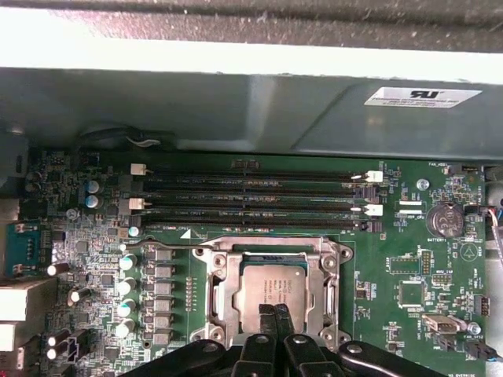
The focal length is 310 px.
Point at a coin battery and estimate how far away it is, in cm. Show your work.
Location: (447, 219)
Edge pixels: (426, 219), (463, 219)
Apparent size = 463 - 426 = 37 px
Physical size ≈ 2.3 cm
Distance from the camera = focal length · physical size / apparent size = 310 · 2.3 / 37 = 19.3 cm
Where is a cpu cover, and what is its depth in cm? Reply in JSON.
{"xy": [318, 271], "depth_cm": 19.4}
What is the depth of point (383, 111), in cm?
11.3
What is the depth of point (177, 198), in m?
0.20
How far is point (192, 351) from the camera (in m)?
0.10
